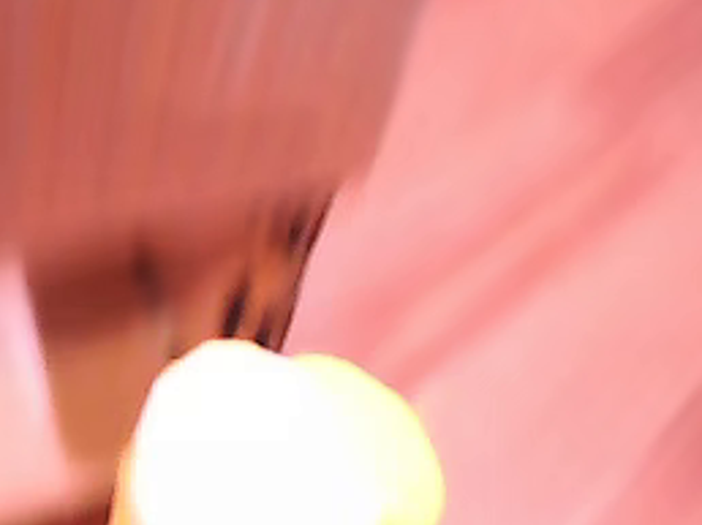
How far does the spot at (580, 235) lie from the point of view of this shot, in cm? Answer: 42.0
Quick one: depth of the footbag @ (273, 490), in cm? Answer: 10.1
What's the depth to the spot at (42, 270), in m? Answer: 0.187
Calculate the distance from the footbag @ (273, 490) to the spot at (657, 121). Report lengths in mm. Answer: 397
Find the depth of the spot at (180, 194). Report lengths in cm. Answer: 18.9
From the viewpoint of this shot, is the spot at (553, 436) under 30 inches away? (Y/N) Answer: Y.
